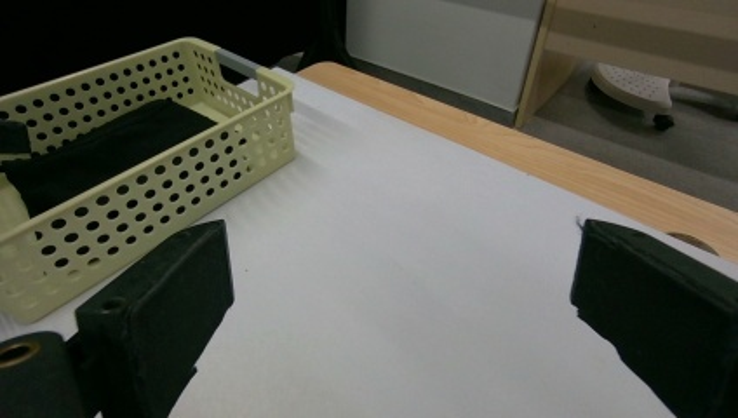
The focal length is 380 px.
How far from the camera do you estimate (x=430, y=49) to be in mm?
1522

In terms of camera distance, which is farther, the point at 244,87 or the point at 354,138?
the point at 244,87

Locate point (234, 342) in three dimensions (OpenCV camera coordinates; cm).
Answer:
(-9.4, 9.4, 26.5)

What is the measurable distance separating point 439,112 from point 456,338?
32.9cm

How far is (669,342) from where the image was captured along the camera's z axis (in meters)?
0.068

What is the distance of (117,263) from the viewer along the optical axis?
307 millimetres

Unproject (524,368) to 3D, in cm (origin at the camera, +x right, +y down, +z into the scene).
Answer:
(10.1, 10.4, 24.4)

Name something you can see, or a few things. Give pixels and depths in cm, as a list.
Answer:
- basket (157,187): 30.0 cm
- cloth (105,143): 38.4 cm

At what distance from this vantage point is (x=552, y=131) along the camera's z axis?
1458 mm

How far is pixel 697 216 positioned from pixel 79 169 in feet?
1.948

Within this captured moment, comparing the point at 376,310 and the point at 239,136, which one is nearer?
the point at 376,310

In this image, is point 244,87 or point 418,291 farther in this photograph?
point 244,87

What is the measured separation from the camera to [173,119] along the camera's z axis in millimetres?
416

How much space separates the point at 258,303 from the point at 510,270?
0.648 feet

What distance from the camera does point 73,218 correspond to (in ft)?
0.859

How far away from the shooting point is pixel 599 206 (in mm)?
343

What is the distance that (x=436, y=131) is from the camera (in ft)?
1.554

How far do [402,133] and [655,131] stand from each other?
1.461m
